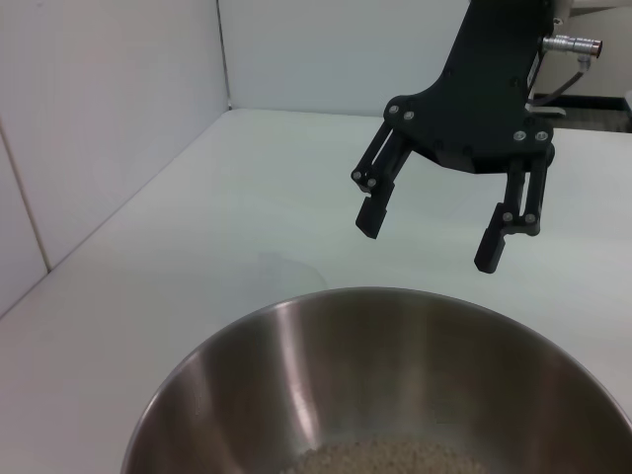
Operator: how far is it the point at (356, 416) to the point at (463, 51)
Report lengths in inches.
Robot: 8.5
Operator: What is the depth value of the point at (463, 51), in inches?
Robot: 12.4
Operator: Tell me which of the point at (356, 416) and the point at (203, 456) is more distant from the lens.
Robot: point at (356, 416)
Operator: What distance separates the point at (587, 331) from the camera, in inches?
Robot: 17.2
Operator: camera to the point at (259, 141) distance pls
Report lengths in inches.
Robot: 29.4
